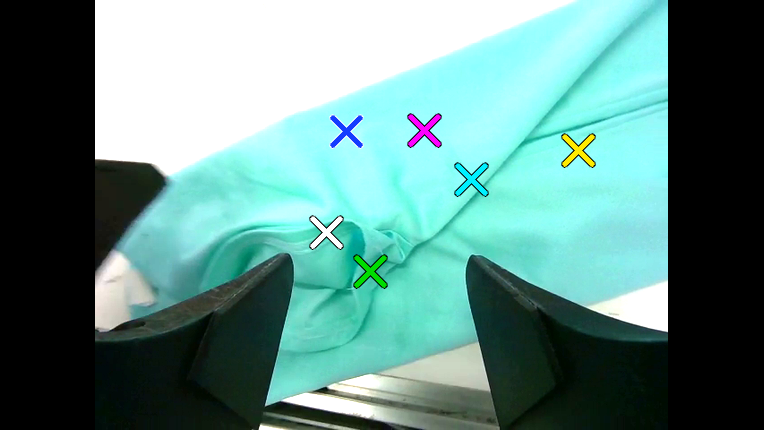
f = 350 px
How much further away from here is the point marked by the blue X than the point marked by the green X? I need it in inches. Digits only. 1.5
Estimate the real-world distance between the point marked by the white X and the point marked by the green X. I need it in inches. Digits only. 1.7
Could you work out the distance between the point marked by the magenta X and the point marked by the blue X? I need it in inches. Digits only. 2.3
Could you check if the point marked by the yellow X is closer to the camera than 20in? yes
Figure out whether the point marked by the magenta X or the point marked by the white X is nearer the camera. point marked by the white X
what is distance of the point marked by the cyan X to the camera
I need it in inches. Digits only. 9.7
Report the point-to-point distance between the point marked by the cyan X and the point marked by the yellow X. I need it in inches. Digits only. 3.0
